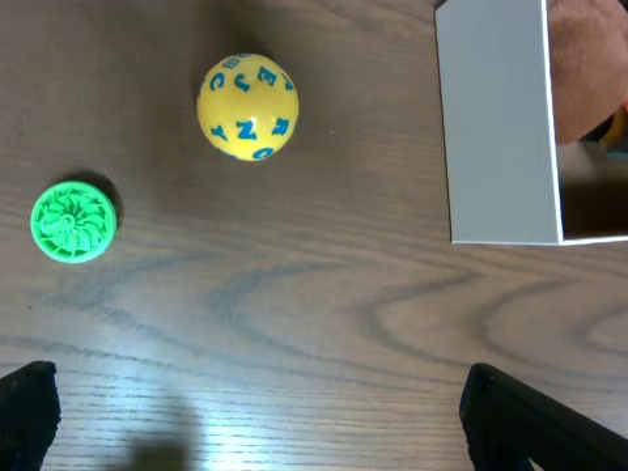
In its own frame, the gripper should go toward the ball near (246, 104) by 0.4cm to the left and 3.3cm up.
In the photo, the green disc near (72, 216) is found to the left of the gripper.
